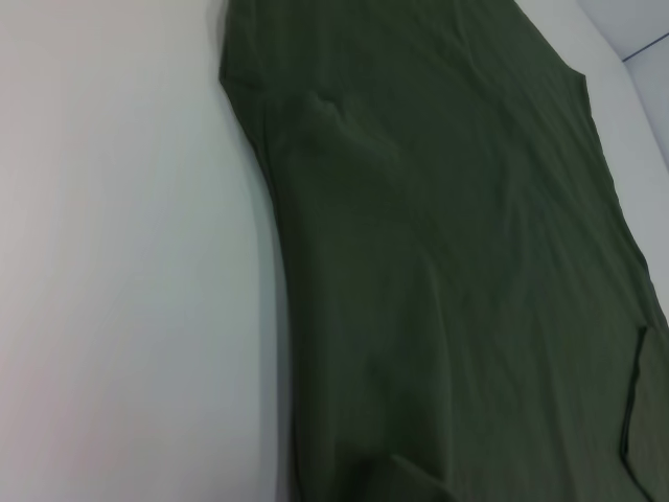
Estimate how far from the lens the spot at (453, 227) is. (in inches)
Approx. 14.2 inches
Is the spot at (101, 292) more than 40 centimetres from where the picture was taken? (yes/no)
No
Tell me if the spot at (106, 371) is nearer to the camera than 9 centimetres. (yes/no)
No
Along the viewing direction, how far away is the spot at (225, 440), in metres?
Approx. 0.193 metres
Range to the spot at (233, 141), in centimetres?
Approx. 25.4 centimetres
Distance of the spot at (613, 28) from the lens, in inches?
Approx. 41.2 inches
